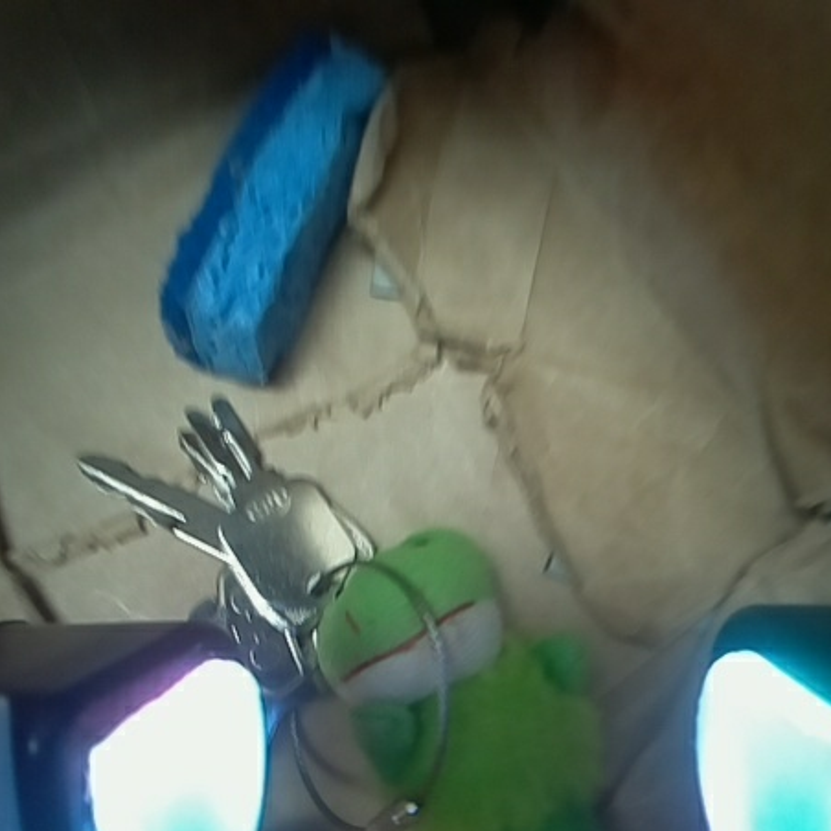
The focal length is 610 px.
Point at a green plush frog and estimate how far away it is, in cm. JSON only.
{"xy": [456, 710], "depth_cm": 10.5}
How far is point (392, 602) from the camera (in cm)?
10.6
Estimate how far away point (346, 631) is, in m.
0.107
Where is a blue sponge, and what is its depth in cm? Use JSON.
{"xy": [263, 212], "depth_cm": 11.6}
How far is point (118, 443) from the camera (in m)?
0.130
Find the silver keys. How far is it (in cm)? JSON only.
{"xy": [254, 524], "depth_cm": 12.9}
